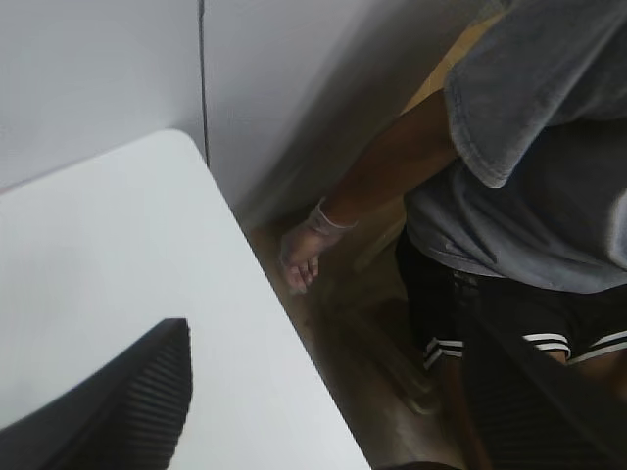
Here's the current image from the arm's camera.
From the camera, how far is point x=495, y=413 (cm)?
10.3 cm.
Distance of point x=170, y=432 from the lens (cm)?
10.7 cm.
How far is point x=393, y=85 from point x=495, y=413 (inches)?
25.9 in.
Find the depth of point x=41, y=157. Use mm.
449 mm.
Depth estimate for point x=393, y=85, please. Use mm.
715 mm.
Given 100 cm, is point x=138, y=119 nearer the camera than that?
Yes.
